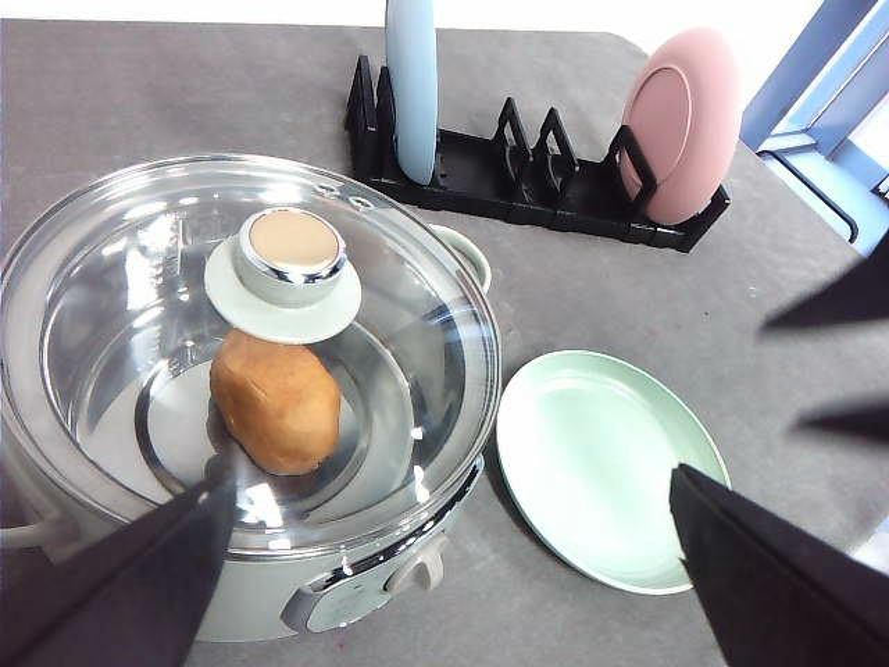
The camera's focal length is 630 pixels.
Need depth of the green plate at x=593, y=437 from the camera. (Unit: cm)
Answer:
Around 53.1 cm.
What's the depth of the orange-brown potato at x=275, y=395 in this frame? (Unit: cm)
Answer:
Around 33.7 cm.
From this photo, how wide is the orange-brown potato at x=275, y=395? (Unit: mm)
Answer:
The orange-brown potato at x=275, y=395: about 87 mm.
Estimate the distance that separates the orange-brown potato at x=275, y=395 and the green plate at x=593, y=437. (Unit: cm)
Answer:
Straight line: 29.1 cm.
